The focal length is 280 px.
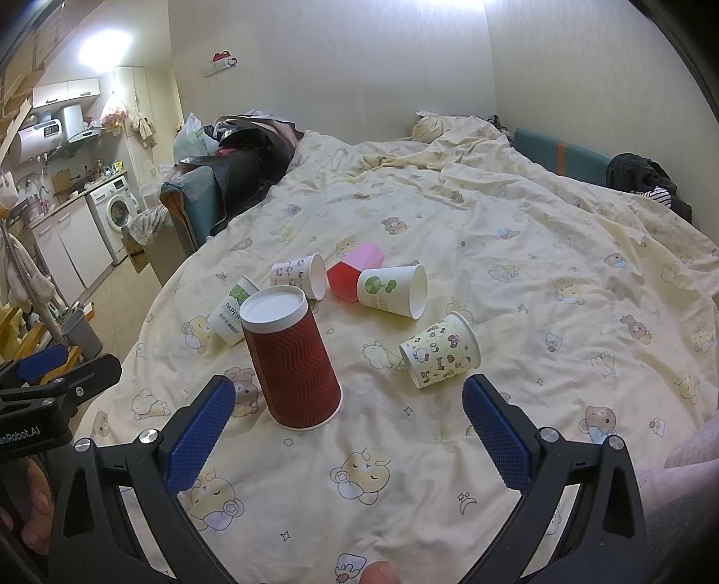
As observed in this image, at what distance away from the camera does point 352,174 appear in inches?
42.11

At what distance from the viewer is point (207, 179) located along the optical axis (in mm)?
629

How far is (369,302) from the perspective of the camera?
0.377 m

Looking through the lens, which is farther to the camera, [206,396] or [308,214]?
[308,214]

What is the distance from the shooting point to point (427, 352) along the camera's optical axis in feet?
0.868

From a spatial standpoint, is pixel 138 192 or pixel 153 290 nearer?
pixel 153 290

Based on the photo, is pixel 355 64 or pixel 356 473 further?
pixel 355 64

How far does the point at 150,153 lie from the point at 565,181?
361.2 centimetres

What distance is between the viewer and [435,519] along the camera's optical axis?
16.4 cm

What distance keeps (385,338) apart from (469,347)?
0.385ft

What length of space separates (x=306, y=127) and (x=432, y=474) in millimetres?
1747

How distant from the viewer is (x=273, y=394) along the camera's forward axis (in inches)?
9.44

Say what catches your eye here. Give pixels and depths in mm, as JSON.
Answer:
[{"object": "cartoon-print cup", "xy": [440, 350], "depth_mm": 262}, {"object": "tall red ribbed cup", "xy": [290, 358], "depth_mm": 222}, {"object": "pink faceted cup", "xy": [353, 270], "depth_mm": 390}, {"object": "green-leaf cup", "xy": [391, 289], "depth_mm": 346}]

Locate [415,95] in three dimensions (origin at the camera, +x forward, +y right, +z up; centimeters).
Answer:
(132.4, 41.2, 123.9)

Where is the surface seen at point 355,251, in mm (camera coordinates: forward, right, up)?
(437, 12, 75)

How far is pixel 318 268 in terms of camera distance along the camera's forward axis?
412 millimetres

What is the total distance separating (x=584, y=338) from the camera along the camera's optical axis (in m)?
0.282

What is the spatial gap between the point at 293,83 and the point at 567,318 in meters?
1.751
